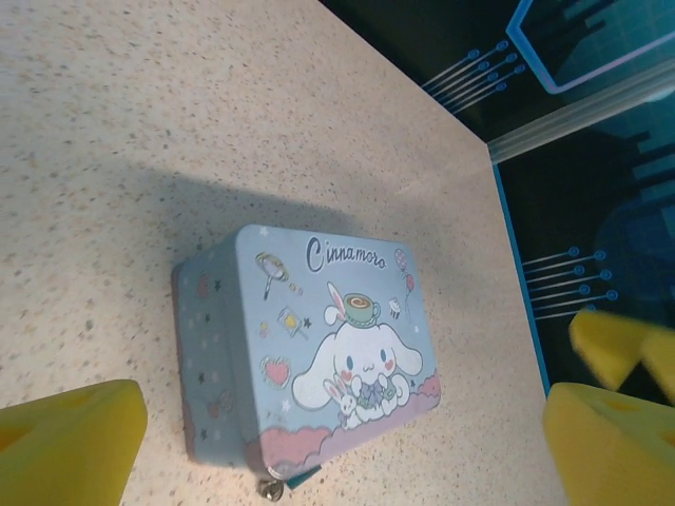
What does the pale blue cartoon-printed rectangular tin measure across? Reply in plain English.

The physical width of the pale blue cartoon-printed rectangular tin comes out to 12.8 cm.

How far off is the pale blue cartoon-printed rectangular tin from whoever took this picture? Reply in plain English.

The depth of the pale blue cartoon-printed rectangular tin is 22.5 cm.

